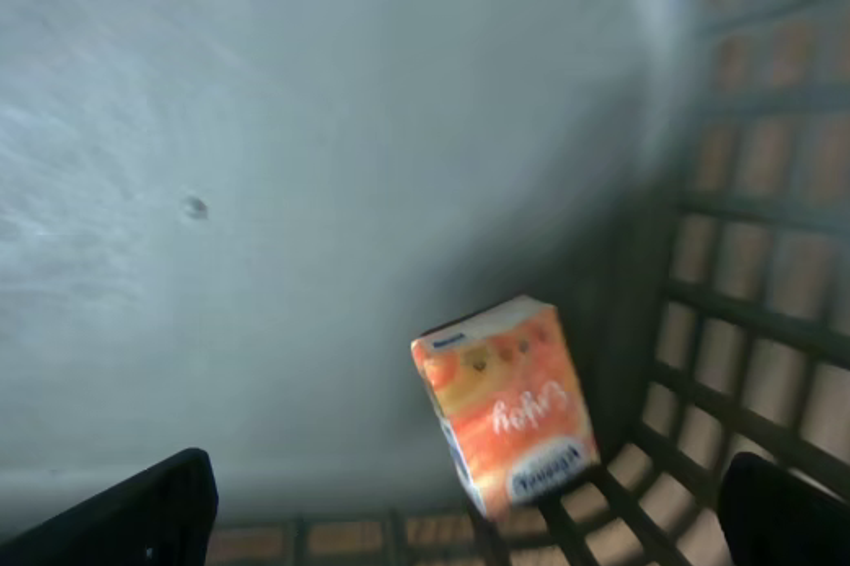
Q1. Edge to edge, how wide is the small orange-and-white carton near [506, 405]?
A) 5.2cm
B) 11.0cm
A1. A) 5.2cm

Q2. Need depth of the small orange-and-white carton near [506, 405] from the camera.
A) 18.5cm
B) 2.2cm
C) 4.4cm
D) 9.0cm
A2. A) 18.5cm

